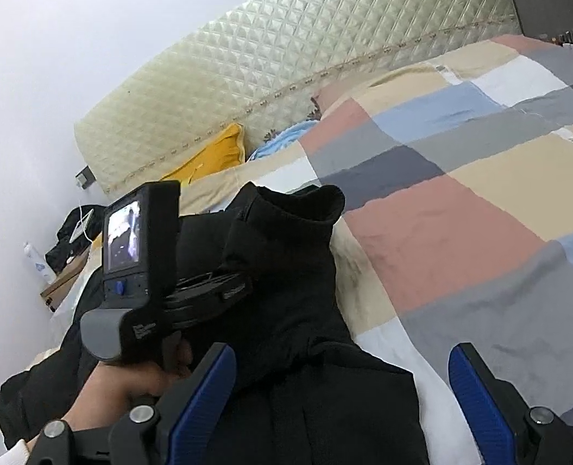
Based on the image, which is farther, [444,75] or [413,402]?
[444,75]

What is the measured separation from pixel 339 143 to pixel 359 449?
658 mm

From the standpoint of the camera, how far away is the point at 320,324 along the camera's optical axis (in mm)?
279

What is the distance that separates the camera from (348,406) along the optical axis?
20.5 centimetres

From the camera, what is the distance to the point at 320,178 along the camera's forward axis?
648 millimetres

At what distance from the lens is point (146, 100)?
1102 mm

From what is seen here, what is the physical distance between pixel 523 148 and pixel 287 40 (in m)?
0.822

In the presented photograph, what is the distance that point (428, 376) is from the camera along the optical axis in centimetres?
22.4

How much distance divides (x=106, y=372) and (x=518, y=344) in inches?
11.89

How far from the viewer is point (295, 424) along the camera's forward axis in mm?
212

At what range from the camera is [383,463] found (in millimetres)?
159

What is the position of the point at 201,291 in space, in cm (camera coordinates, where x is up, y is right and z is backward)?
(-3.8, -5.8, -21.9)

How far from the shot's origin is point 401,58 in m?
0.932

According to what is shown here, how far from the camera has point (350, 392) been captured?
0.702ft

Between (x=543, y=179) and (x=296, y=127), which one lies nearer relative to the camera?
(x=543, y=179)

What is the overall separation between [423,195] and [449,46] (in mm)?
779

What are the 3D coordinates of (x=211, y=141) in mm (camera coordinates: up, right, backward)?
(325, -275, -1149)

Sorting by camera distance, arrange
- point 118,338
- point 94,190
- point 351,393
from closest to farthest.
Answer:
point 118,338
point 351,393
point 94,190

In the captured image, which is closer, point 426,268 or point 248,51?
point 426,268

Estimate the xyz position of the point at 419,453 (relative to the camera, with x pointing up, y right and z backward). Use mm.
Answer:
(-132, 75, -156)

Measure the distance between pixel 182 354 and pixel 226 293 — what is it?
0.194 feet

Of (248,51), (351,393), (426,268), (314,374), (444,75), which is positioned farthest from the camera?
(248,51)

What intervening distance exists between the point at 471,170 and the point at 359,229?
0.198m
